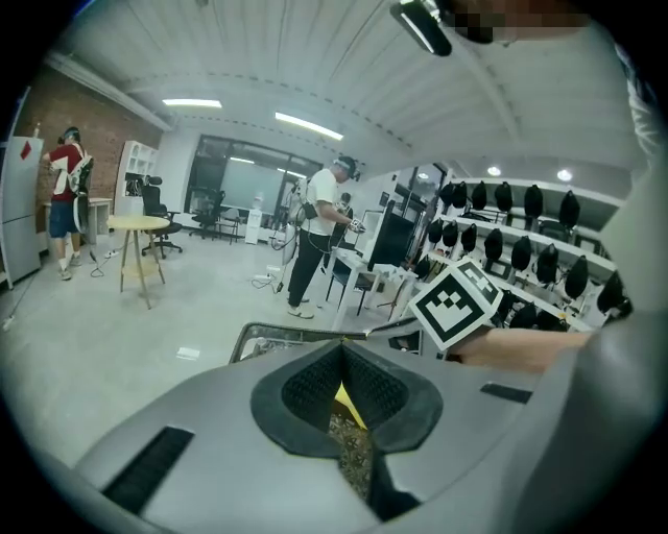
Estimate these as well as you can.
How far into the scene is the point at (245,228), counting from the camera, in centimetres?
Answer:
Approximately 376.1 cm.
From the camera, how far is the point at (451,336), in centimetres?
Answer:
Approximately 12.8 cm.
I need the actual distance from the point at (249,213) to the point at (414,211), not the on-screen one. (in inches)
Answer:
Approximately 216.8 in.
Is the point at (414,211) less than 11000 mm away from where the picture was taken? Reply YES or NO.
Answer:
YES.
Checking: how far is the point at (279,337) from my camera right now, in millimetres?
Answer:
Approximately 442 mm.
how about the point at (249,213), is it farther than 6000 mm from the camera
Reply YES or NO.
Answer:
NO.
